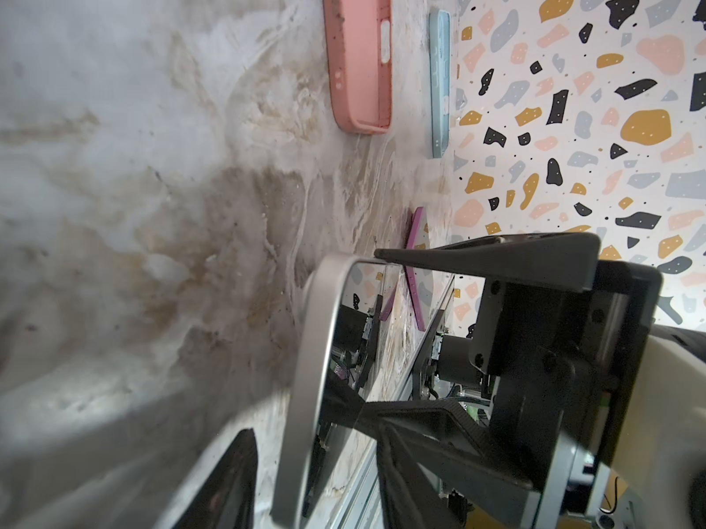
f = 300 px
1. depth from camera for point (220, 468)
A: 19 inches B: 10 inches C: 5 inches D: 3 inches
D: 3 inches
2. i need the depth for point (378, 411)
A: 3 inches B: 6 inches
B: 6 inches
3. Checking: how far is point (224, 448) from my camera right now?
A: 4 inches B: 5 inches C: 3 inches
A: 4 inches
